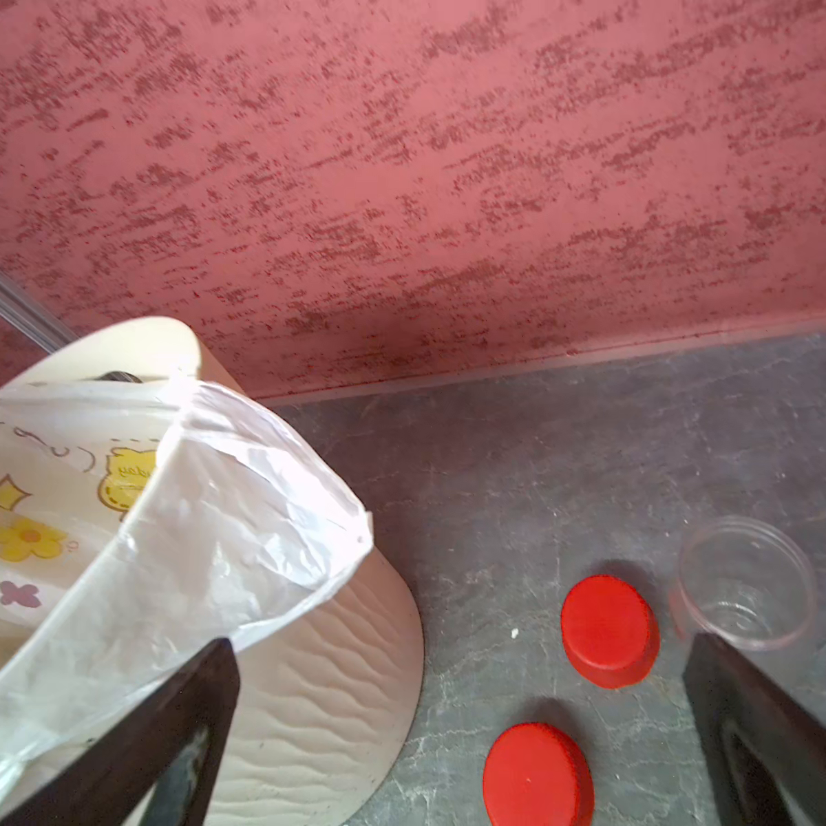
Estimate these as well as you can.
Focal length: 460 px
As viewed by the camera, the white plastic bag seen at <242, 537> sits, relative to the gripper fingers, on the left.
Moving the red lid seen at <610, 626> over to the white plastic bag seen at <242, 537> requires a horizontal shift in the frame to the left.
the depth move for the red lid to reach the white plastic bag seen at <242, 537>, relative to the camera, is closer
